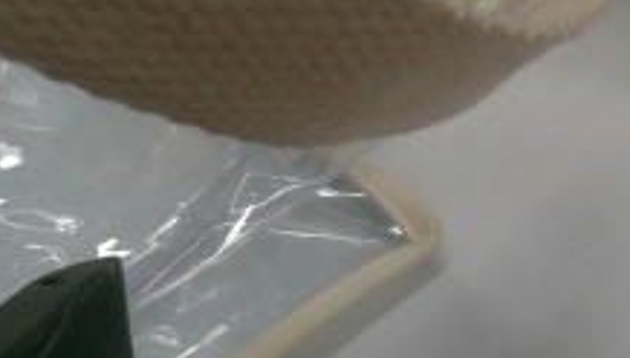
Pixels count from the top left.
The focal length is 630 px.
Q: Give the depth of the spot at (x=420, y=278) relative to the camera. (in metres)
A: 0.178 metres
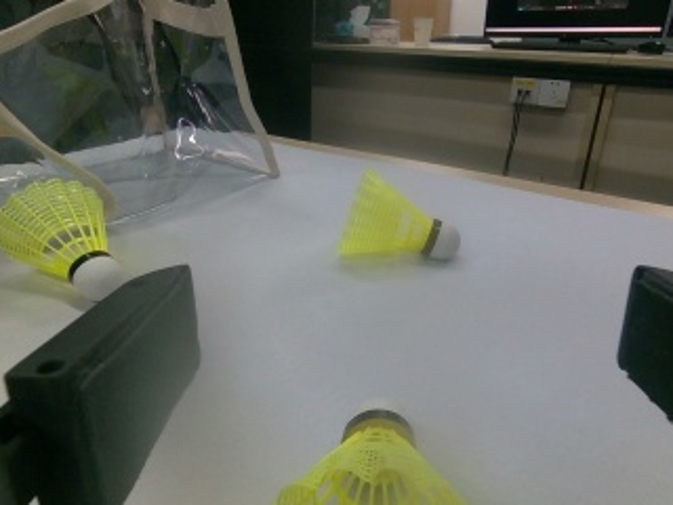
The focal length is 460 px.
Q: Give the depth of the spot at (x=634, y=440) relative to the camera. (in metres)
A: 0.177 metres
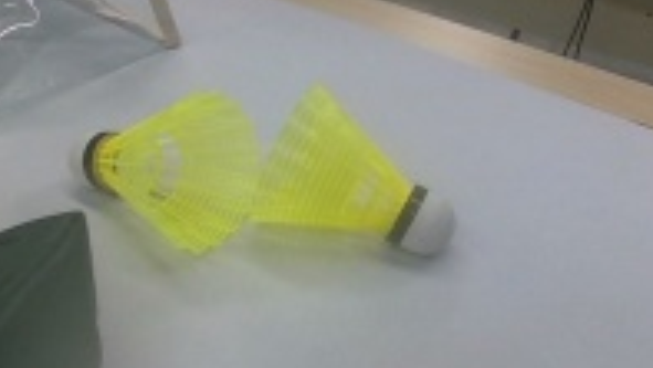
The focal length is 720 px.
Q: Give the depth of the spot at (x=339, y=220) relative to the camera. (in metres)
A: 0.296 metres
